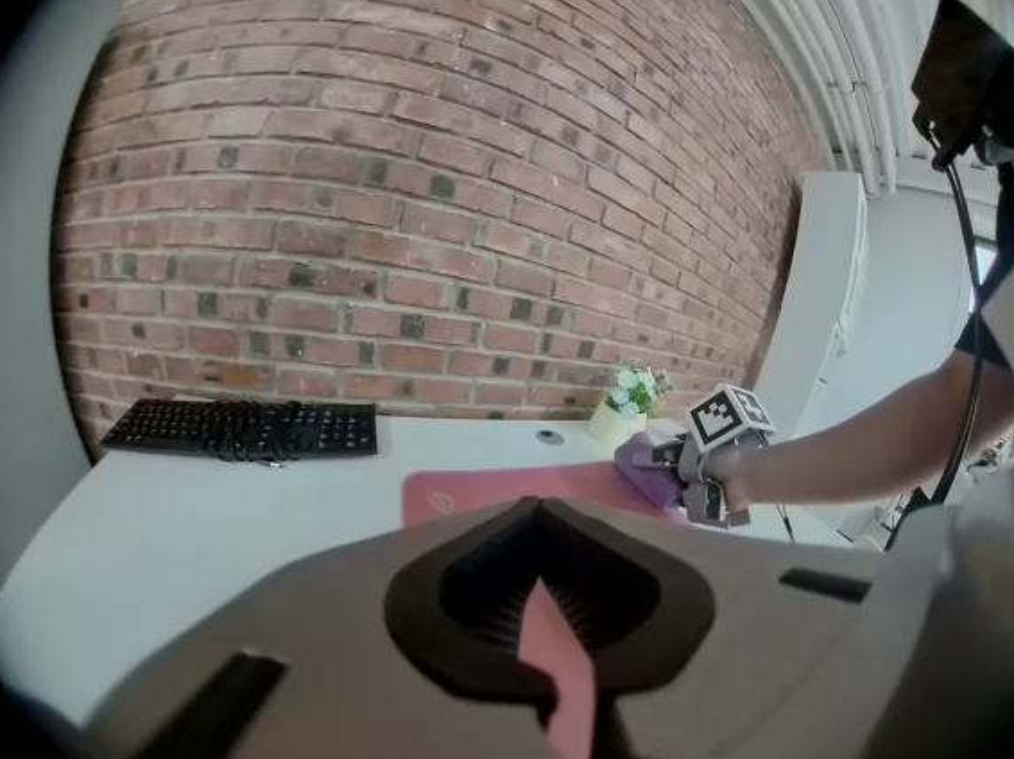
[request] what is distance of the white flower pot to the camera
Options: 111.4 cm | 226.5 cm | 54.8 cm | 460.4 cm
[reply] 54.8 cm
